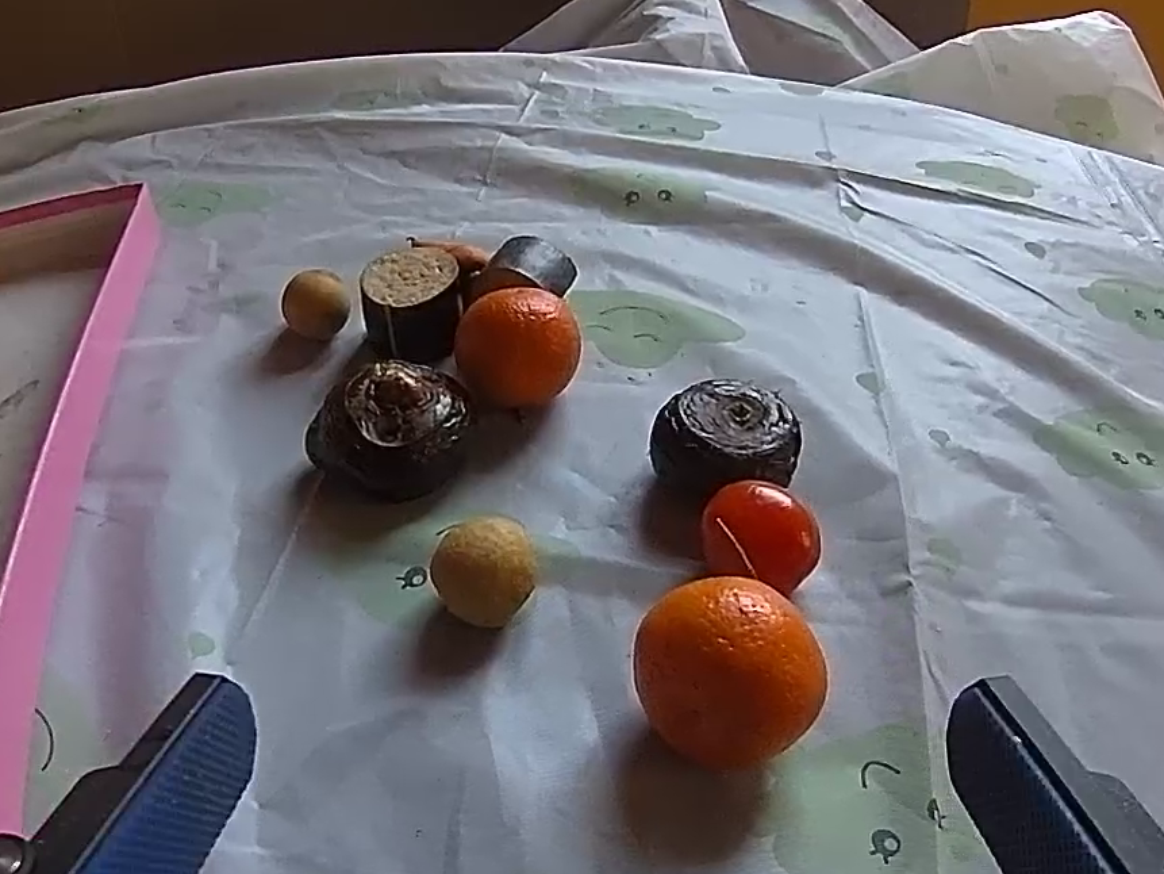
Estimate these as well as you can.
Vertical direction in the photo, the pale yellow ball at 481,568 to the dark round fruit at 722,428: up.
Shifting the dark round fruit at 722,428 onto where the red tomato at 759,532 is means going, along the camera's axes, 0.5 centimeters to the right, 2.6 centimeters down and 2.6 centimeters back.
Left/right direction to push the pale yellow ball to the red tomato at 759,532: right.
